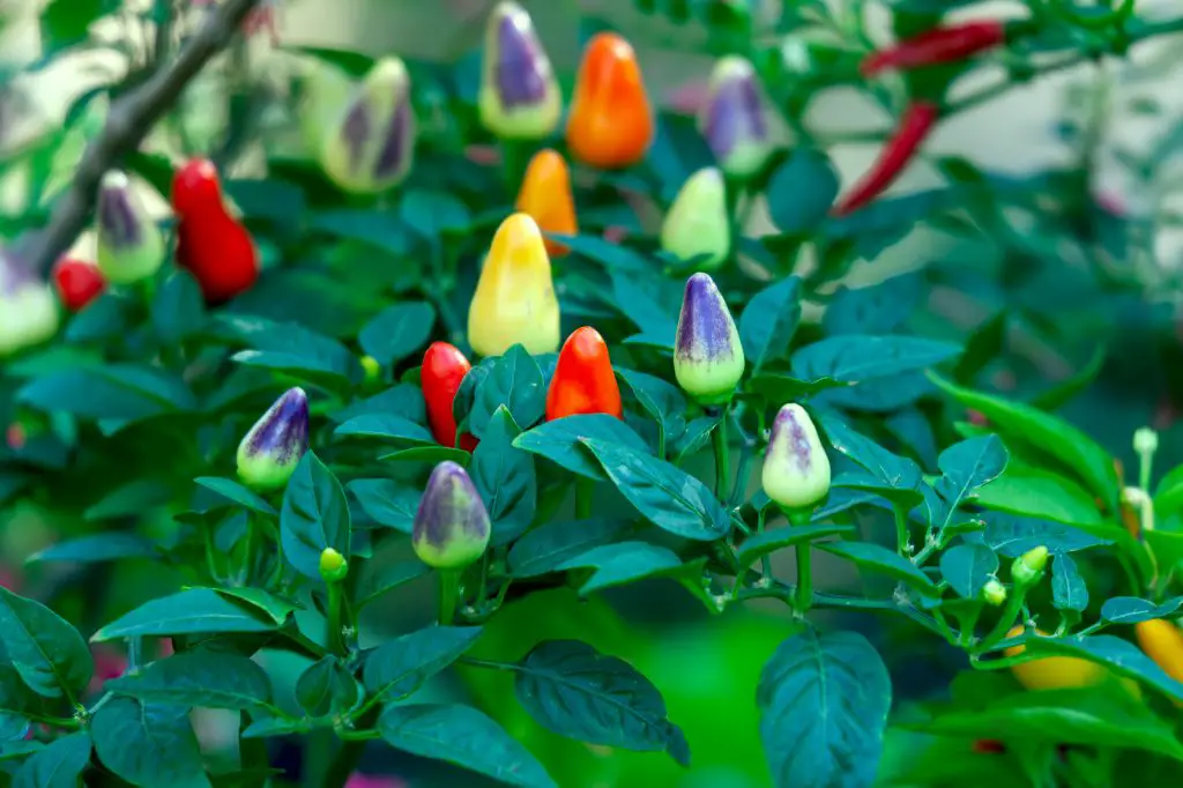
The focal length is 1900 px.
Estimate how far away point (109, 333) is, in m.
0.46
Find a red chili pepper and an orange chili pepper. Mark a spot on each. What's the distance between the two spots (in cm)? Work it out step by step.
Red chili pepper: pixel (937, 47), depth ≈ 50.4 cm
Orange chili pepper: pixel (609, 106), depth ≈ 46.9 cm
Gap in the image plane ≈ 9.0 cm
Depth gap = 50.4 - 46.9 = 3.5 cm
Total distance = √(gap in the image plane² + depth gap²) = √(9.0² + 3.5²) = 9.7 cm
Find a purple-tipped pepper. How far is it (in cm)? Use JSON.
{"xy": [706, 344], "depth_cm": 35.7}
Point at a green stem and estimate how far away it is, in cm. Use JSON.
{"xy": [722, 456], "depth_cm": 36.3}
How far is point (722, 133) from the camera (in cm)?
48.6
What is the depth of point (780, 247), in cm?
45.6
